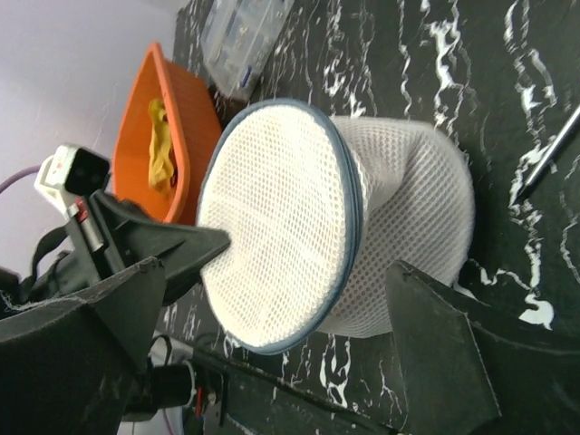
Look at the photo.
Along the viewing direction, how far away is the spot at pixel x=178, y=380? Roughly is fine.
565 mm
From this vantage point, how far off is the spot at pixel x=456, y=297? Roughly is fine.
100 mm
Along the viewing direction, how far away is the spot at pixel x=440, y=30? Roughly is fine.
316 mm
